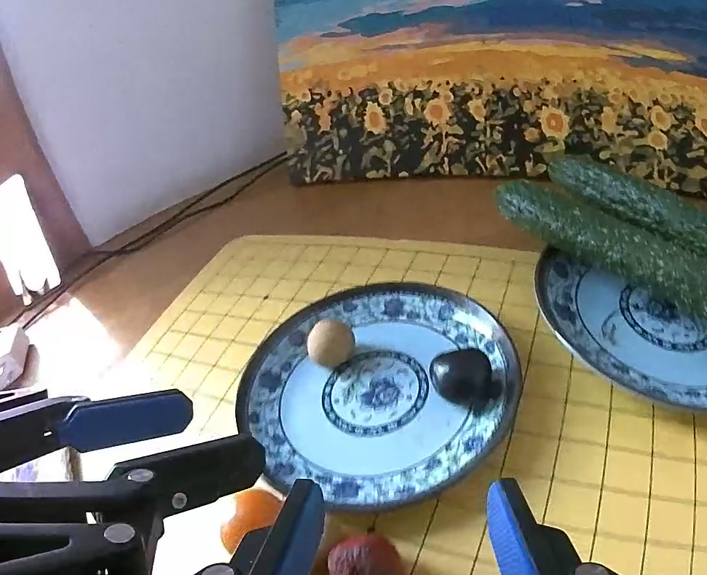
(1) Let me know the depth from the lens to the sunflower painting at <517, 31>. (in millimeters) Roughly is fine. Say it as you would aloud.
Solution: Three hundred forty-nine millimetres.
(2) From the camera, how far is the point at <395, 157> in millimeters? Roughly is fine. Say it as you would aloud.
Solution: Four hundred thirty-five millimetres.
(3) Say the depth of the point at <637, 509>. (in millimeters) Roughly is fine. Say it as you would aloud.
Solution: One hundred forty-five millimetres.
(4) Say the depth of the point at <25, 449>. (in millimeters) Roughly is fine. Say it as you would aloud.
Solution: One hundred twenty-seven millimetres.
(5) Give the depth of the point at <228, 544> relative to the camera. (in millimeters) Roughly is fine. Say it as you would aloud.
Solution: One hundred fifty-eight millimetres.
